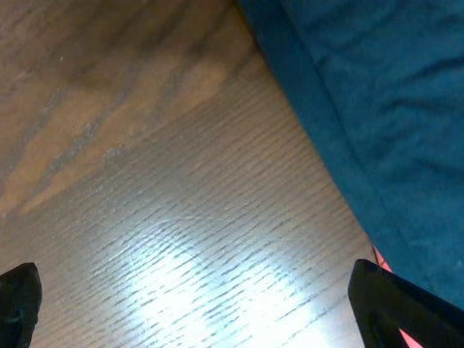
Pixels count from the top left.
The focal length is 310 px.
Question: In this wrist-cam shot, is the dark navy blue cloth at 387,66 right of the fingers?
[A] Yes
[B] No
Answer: A

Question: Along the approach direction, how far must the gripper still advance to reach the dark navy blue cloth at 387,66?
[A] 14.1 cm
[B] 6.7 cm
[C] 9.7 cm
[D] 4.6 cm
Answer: C

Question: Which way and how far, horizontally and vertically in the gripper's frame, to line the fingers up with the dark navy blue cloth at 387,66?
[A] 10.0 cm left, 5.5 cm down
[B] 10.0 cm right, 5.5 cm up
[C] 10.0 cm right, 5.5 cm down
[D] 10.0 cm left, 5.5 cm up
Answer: B

